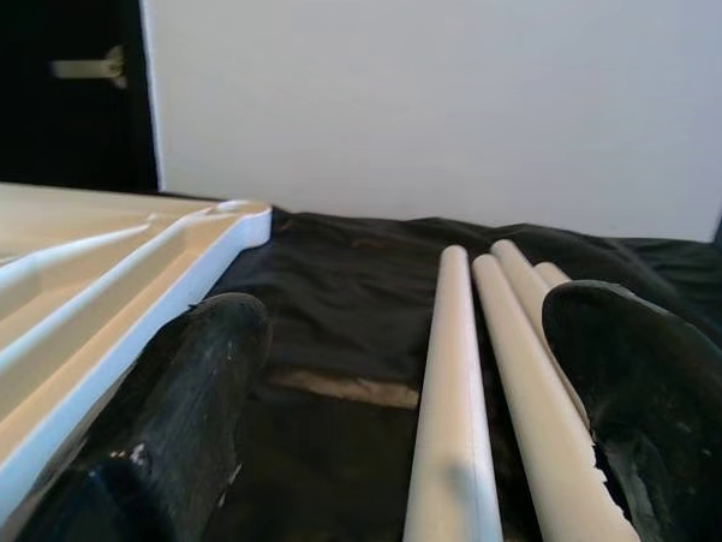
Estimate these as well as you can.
From where the camera is, is the spot at (x=411, y=382) the more distant one compared to the spot at (x=41, y=438)?
[A] Yes [B] No
[A]
From where the camera is, is the spot at (x=180, y=168) the more distant one compared to the spot at (x=538, y=385)?
[A] No [B] Yes
[B]
From where the camera is, is the spot at (x=452, y=284) the more distant one compared to the spot at (x=437, y=494)?
[A] No [B] Yes
[B]
In the actual world, the spot at (x=437, y=494) is how far from the spot at (x=379, y=357)?
[A] 28 cm [B] 15 cm
[B]
